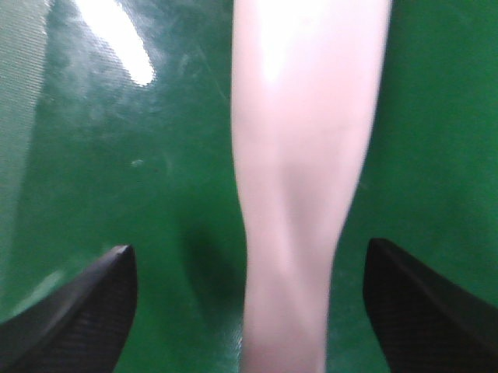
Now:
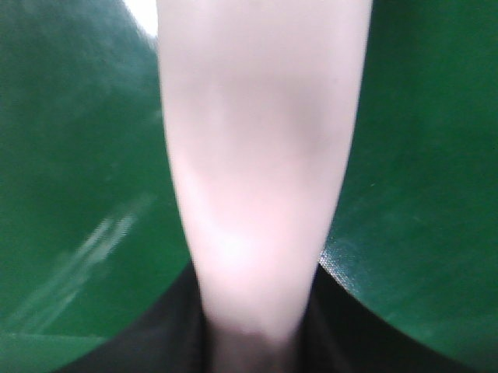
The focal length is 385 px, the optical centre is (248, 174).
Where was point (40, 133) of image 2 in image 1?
[74, 228]
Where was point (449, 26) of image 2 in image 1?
[445, 177]
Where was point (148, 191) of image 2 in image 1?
[166, 289]
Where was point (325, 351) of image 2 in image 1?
on the gripper
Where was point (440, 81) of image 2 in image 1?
[436, 218]
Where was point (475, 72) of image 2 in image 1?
[464, 215]
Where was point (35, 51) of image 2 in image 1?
[86, 157]
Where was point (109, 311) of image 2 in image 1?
out of view
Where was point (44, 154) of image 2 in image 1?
[73, 247]
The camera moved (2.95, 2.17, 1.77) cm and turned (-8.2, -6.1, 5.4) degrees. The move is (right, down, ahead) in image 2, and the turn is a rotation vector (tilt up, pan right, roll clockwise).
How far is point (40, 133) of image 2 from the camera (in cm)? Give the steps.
In image 1: (74, 228)
Lens distortion: small
Corrected for the turn = (74, 228) rotated by (8.2, 6.1, -5.4) degrees = (126, 185)
Parallax in x = 126 − 40 = 86 px
Pixels from centre = 126 − 248 = -122 px
Depth = (focal length × move right − pixels from centre × move ahead) / parallax = (385 × 2.95 − (-122) × 1.77) / 86 = (1135.75 − (-215.94)) / 86 = 1351.69 / 86 = 15.7 cm
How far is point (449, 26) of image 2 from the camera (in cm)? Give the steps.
In image 1: (445, 177)
Lens distortion: small
Corrected for the turn = (445, 177) rotated by (8.2, 6.1, -5.4) degrees = (500, 98)
Parallax in y = 98 − 26 = 72 px
Pixels from centre = 98 − 174 = -76 px
Depth = (focal length × move down − pixels from centre × move ahead) / parallax = (385 × 2.17 − (-76) × 1.77) / 72 = (835.45 − (-134.52)) / 72 = 969.97 / 72 = 13.5 cm
